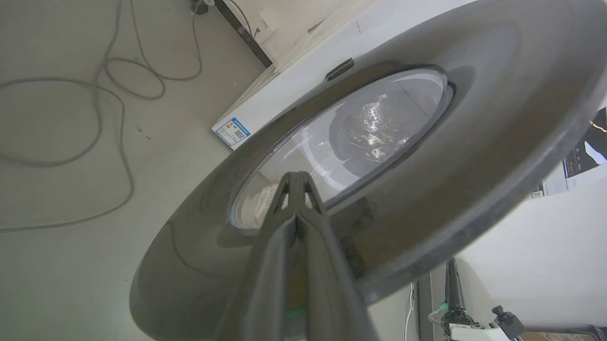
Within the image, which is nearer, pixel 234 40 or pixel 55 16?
pixel 55 16

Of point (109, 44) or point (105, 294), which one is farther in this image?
point (109, 44)

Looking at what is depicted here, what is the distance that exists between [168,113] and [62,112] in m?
0.228

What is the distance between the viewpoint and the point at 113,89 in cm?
57.1

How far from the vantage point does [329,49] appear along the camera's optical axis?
471 mm

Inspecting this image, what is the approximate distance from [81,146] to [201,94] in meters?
0.368

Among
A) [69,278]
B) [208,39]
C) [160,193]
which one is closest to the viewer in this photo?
[69,278]

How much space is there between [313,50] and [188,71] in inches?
18.97

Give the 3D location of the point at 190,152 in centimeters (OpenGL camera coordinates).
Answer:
(-32.3, 3.6, -67.6)

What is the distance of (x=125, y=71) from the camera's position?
0.606 m

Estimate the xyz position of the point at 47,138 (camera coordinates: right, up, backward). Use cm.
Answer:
(-52.1, 5.7, -45.1)

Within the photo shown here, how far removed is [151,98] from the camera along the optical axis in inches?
25.15

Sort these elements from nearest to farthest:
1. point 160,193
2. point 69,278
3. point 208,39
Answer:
1. point 69,278
2. point 160,193
3. point 208,39

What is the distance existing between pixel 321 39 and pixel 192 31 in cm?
57.5

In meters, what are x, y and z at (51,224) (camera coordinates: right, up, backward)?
(-0.474, -0.112, -0.416)

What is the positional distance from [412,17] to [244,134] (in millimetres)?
491

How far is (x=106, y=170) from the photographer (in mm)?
514

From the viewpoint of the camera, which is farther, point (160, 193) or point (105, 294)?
point (160, 193)

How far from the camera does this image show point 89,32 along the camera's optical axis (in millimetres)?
565

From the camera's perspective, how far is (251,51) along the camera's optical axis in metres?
1.030

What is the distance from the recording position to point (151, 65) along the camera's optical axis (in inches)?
26.23

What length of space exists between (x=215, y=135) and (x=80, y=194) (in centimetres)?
37.7

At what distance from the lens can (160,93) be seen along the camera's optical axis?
662 mm
